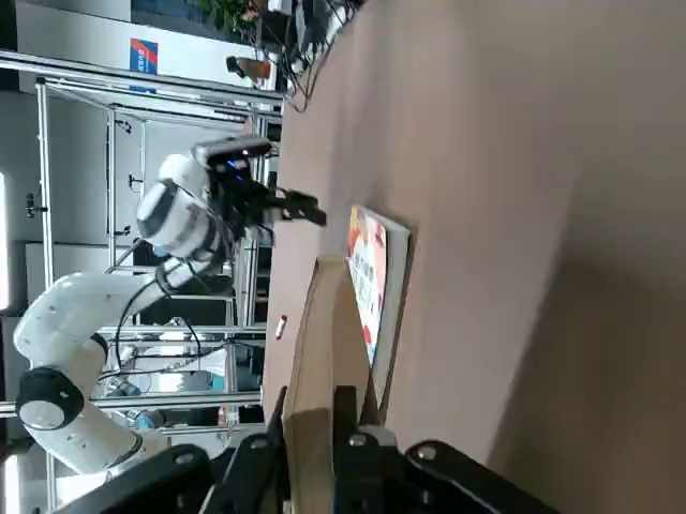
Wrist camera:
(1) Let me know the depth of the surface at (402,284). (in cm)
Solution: 42.7
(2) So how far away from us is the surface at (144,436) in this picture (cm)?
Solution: 95.4
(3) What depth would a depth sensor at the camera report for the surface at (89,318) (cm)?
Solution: 68.7
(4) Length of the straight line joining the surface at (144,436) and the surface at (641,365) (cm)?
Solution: 104.1
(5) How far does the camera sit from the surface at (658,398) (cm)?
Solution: 17.4
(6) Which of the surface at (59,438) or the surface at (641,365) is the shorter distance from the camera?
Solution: surface at (641,365)
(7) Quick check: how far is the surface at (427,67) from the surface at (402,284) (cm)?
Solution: 21.4
